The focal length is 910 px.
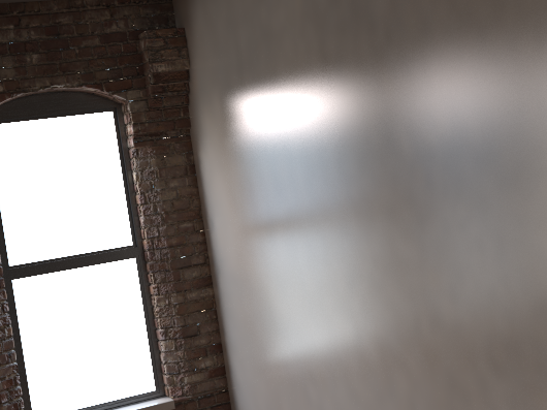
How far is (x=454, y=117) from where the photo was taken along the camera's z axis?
3341 mm

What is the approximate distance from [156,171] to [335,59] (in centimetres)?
233

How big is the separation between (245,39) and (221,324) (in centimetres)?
209

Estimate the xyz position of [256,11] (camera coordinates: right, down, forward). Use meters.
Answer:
(-0.09, -1.03, 4.88)

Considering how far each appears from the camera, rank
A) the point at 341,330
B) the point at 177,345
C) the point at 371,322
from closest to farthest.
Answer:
the point at 371,322
the point at 341,330
the point at 177,345

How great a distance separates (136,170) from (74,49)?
892mm

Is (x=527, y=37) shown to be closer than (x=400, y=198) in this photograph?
Yes

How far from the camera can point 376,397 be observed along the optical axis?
4.27m

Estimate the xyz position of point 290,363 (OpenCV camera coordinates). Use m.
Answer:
(0.10, 0.89, 5.19)

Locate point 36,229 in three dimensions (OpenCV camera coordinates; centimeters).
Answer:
(-155, 16, 602)

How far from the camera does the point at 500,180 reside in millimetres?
3149

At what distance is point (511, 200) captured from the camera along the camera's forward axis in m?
3.11

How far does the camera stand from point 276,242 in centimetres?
511

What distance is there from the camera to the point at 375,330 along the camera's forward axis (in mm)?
4177

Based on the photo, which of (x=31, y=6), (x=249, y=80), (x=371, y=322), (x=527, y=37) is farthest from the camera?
(x=31, y=6)

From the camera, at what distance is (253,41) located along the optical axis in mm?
4975

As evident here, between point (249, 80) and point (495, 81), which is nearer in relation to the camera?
point (495, 81)

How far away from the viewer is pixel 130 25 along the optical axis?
6.04 metres

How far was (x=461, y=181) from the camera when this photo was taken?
11.0ft

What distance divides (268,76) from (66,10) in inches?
69.1

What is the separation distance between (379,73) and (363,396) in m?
1.58

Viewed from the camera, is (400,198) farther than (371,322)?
No

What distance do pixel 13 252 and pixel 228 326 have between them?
4.85 feet
